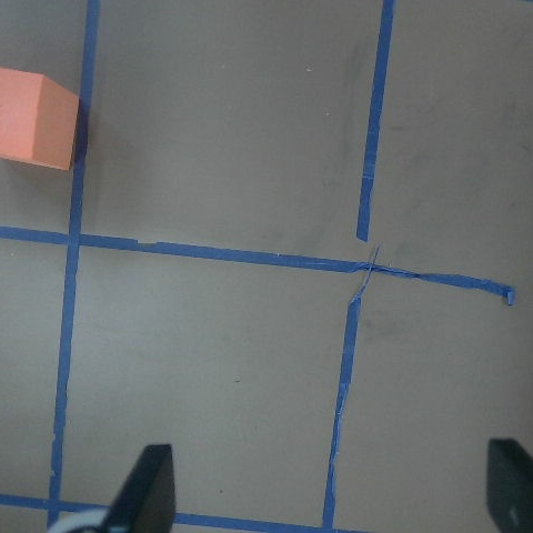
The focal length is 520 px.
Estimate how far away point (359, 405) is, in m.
0.444
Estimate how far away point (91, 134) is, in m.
0.427
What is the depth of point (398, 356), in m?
0.440
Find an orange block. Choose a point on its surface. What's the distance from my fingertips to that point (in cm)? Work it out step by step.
Where the fingertips would meet: pixel (327, 453), depth ≈ 16.0 cm
Orange block: pixel (18, 117), depth ≈ 36.8 cm
Forward = object depth − fingertip depth = 36.8 − 16.0 = 20.8 cm
Right of the fingertips ≈ -20.5 cm
Down from the fingertips ≈ -16.6 cm
Distance = √(forward² + right² + down²) = √(20.8² + (-20.5)² + (-16.6)²) = 33.6 cm
